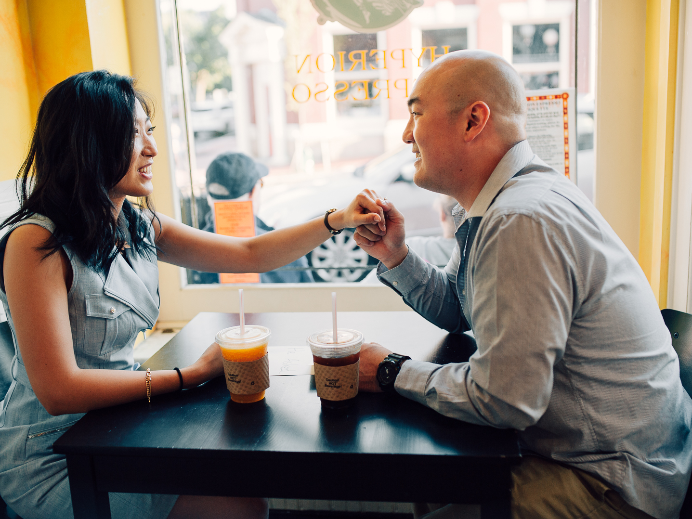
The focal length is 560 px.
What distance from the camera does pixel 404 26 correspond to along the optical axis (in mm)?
2367

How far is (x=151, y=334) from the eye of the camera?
8.54 ft

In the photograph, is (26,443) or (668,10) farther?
(668,10)

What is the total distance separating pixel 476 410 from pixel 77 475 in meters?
0.78

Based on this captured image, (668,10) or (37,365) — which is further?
(668,10)

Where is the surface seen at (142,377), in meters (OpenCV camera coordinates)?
(-0.45, 0.26, 1.24)

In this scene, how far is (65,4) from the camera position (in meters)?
2.20

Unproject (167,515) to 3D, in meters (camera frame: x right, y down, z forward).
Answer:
(-0.44, 0.64, 1.41)

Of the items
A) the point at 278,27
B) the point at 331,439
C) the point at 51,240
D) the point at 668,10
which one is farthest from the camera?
the point at 278,27

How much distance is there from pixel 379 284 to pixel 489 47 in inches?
44.2

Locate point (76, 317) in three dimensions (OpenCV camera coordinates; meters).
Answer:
(-0.64, 0.14, 1.35)

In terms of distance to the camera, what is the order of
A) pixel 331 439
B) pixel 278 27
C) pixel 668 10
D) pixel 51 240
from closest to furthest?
pixel 331 439 → pixel 51 240 → pixel 668 10 → pixel 278 27

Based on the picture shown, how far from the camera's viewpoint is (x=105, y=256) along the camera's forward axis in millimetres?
1393

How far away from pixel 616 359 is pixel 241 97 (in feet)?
6.61

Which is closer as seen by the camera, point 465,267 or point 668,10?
point 465,267

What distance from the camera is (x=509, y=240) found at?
1.05 metres

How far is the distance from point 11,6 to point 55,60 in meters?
0.23

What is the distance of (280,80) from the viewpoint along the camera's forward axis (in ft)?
8.20

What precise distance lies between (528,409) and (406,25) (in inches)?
73.0

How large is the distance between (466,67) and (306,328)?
0.86 metres

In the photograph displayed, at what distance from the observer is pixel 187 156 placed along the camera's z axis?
2617 millimetres

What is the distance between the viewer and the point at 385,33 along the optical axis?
7.82ft

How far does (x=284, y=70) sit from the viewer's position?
2.49 m
